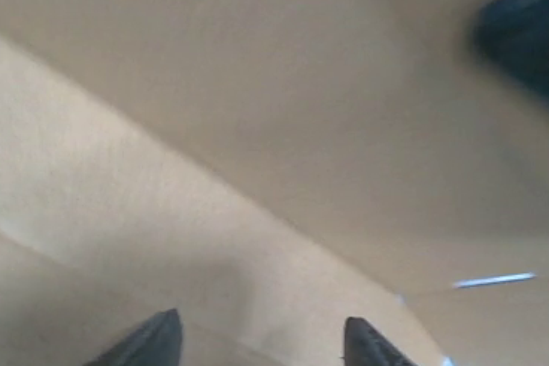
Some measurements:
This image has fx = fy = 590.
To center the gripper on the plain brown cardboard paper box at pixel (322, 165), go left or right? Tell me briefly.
right

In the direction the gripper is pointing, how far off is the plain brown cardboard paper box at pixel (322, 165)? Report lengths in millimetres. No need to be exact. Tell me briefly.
47 mm in the pointing direction.

